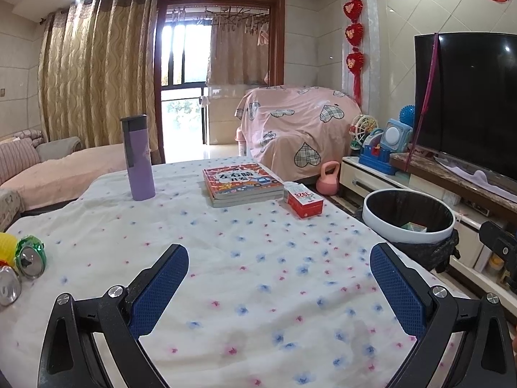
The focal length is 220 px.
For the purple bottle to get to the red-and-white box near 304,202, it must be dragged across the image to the right.
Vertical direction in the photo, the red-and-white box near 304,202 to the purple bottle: up.
